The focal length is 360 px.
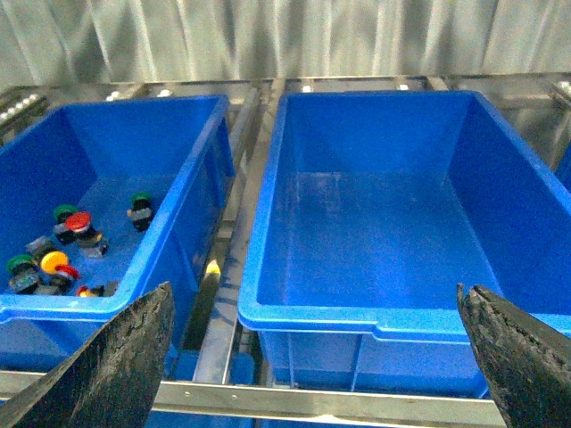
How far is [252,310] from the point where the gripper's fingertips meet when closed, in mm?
211

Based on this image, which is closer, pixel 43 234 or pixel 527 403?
pixel 527 403

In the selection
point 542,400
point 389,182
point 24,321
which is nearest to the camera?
point 542,400

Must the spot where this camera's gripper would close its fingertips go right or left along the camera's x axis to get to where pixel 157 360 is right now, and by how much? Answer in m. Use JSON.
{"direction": "left", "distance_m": 0.041}

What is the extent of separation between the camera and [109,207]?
0.712 metres

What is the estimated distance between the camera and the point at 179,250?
44.4cm

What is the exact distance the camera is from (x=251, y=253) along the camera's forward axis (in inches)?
14.12

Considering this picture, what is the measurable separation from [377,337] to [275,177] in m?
0.251

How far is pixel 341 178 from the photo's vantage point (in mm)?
746

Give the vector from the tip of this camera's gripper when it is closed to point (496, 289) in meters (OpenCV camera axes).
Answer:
(0.296, 0.080, 0.408)

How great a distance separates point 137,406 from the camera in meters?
0.082

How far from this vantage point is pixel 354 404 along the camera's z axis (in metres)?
0.375

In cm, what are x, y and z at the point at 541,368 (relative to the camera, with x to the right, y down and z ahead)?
(5.2, 3.1, 7.2)

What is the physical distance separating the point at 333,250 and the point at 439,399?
28.2 centimetres

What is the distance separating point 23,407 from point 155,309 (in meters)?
0.032

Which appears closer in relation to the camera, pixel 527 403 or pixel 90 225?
pixel 527 403

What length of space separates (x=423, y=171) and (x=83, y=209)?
27.50 inches

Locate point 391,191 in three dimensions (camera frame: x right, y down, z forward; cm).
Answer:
(21.0, -5.4, 70.7)

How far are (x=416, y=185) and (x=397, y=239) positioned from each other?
16.9 cm

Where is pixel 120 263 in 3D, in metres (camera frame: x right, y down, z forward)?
(-0.269, 0.073, 0.577)

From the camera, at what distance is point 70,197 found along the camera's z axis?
2.338 ft

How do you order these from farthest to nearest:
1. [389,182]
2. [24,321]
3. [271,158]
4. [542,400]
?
1. [389,182]
2. [271,158]
3. [24,321]
4. [542,400]

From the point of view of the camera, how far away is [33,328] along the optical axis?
0.367 metres

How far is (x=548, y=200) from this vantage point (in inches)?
15.85

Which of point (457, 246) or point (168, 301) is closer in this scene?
point (168, 301)

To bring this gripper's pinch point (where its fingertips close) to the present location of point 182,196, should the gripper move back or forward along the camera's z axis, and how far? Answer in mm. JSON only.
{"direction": "forward", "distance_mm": 343}

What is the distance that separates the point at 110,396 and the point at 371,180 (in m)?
0.706
